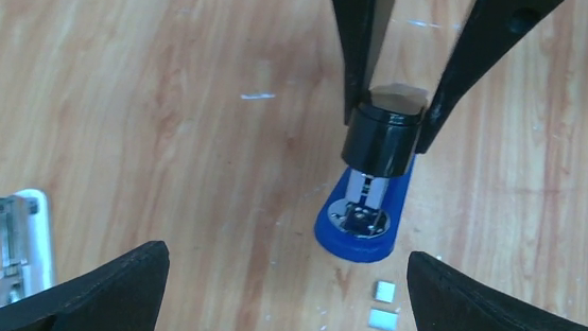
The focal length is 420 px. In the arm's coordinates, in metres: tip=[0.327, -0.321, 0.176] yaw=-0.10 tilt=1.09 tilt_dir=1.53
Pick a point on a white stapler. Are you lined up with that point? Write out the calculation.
White stapler: at (20, 248)
Where the gripper would land, going straight down: (310, 276)
Gap right in the image ≈ -0.208 m
Gap up in the image ≈ 0.014 m
Image right, in the arm's axes = (cos(yaw), sin(yaw)) = (cos(-0.10), sin(-0.10)) = (0.995, -0.100)
Image up, in the arm's axes = (-sin(yaw), cos(yaw)) = (0.100, 0.995)
Move = gap right × image right + gap up × image up = -0.208 × (0.995, -0.100) + 0.014 × (0.100, 0.995) = (-0.206, 0.035) m
Target = tip + move = (0.327, -0.321) + (-0.206, 0.035) = (0.121, -0.286) m
Distance to move = √((-0.206)² + 0.035²) = 0.209 m
Lined up (within 0.02 m)? 0.209 ≥ 0.02, so no
